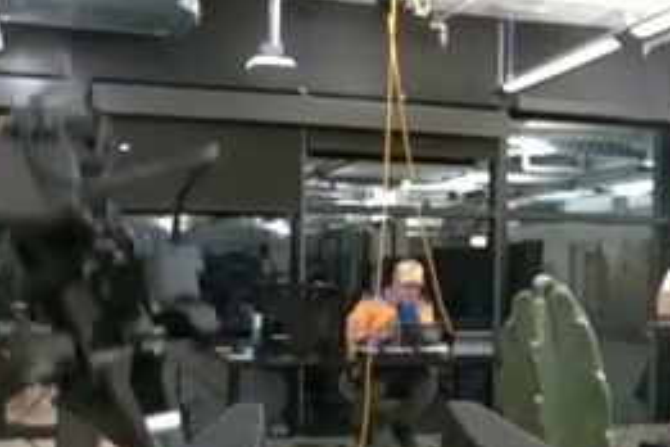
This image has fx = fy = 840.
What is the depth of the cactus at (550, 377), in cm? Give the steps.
Real size ≈ 5.8 cm
Endpoints: (500, 379), (603, 375)
Apparent size = sqrt((603 - 500)^2 + (379 - 375)^2) = 103 px
Depth = focal length * real size / apparent size = 840 * 5.8 / 103 = 47.3 cm
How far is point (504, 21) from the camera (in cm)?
542.9
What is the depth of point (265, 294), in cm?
454.4
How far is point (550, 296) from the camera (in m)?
0.491
